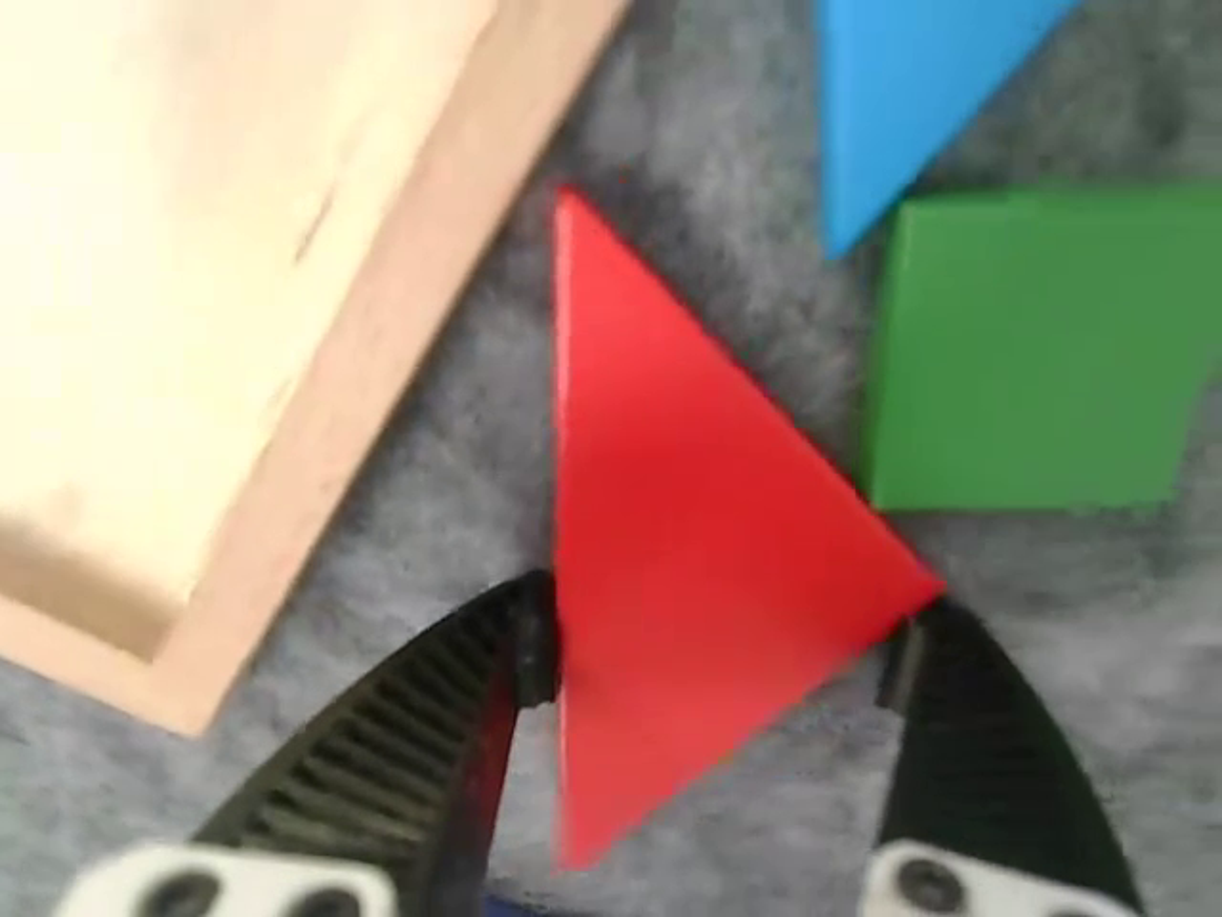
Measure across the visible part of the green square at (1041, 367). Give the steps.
Physical size ≈ 3.6 cm
Edge pixels: (1041, 188), (1041, 509)
Size in pixels = 509 - 188 = 321 px
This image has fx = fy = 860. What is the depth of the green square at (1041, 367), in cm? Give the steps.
Depth = focal length · physical size / size in pixels = 860 · 3.6 / 321 = 9.6 cm
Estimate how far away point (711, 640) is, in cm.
11.1
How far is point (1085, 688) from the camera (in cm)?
12.2
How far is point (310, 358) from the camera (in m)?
0.09
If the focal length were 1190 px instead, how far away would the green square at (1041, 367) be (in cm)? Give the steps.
Depth = focal length · physical size / size in pixels = 1190 · 3.6 / 321 = 13.3 cm
